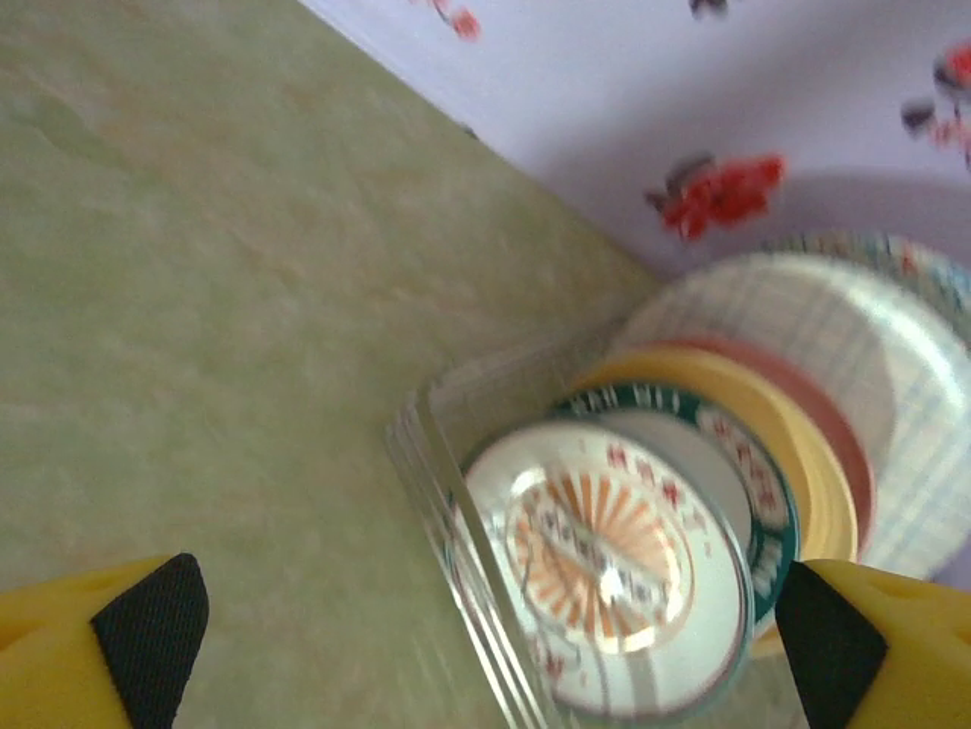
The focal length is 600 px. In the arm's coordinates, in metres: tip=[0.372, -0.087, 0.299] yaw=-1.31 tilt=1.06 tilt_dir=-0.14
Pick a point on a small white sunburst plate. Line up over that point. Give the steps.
Small white sunburst plate: at (615, 565)
Spot straight below the gripper: (185, 598)
Offset right in the image ≈ 0.201 m
Offset up in the image ≈ 0.022 m
Image right, in the arm's axes = (cos(yaw), sin(yaw)) = (cos(-1.31), sin(-1.31)) = (0.258, -0.966)
Image up, in the arm's axes = (-sin(yaw), cos(yaw)) = (0.966, 0.258)
Move = offset right × image right + offset up × image up = 0.201 × (0.258, -0.966) + 0.022 × (0.966, 0.258) = (0.073, -0.188) m
New position = tip + move = (0.372, -0.087) + (0.073, -0.188) = (0.445, -0.275) m
Length of the move = √(0.073² + (-0.188)²) = 0.202 m
Lined up to begin with (within 0.02 m)? 0.202 ≥ 0.02, so no
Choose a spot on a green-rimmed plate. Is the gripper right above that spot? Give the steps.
Green-rimmed plate: at (725, 438)
Spot straight below the gripper: (185, 598)
Offset right in the image ≈ 0.245 m
Offset up in the image ≈ 0.092 m
Image right, in the arm's axes = (cos(yaw), sin(yaw)) = (cos(-1.31), sin(-1.31)) = (0.258, -0.966)
Image up, in the arm's axes = (-sin(yaw), cos(yaw)) = (0.966, 0.258)
Move = offset right × image right + offset up × image up = 0.245 × (0.258, -0.966) + 0.092 × (0.966, 0.258) = (0.152, -0.213) m
New position = tip + move = (0.372, -0.087) + (0.152, -0.213) = (0.524, -0.300) m
Length of the move = √(0.152² + (-0.213)²) = 0.262 m
Lined up (within 0.02 m)? 0.262 ≥ 0.02, so no
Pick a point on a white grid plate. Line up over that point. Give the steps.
White grid plate: at (873, 365)
Spot straight below the gripper: (185, 598)
Offset right in the image ≈ 0.352 m
Offset up in the image ≈ 0.149 m
Image right, in the arm's axes = (cos(yaw), sin(yaw)) = (cos(-1.31), sin(-1.31)) = (0.258, -0.966)
Image up, in the arm's axes = (-sin(yaw), cos(yaw)) = (0.966, 0.258)
Move = offset right × image right + offset up × image up = 0.352 × (0.258, -0.966) + 0.149 × (0.966, 0.258) = (0.235, -0.302) m
New position = tip + move = (0.372, -0.087) + (0.235, -0.302) = (0.607, -0.389) m
Length of the move = √(0.235² + (-0.302)²) = 0.383 m
Lined up to begin with (within 0.02 m)? 0.383 ≥ 0.02, so no
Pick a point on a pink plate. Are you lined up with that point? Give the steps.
Pink plate: at (832, 430)
Spot straight below the gripper: (185, 598)
Offset right in the image ≈ 0.276 m
Offset up in the image ≈ 0.090 m
Image right, in the arm's axes = (cos(yaw), sin(yaw)) = (cos(-1.31), sin(-1.31)) = (0.258, -0.966)
Image up, in the arm's axes = (-sin(yaw), cos(yaw)) = (0.966, 0.258)
Move = offset right × image right + offset up × image up = 0.276 × (0.258, -0.966) + 0.090 × (0.966, 0.258) = (0.158, -0.243) m
New position = tip + move = (0.372, -0.087) + (0.158, -0.243) = (0.530, -0.330) m
Length of the move = √(0.158² + (-0.243)²) = 0.290 m
Lined up (within 0.02 m)? 0.290 ≥ 0.02, so no
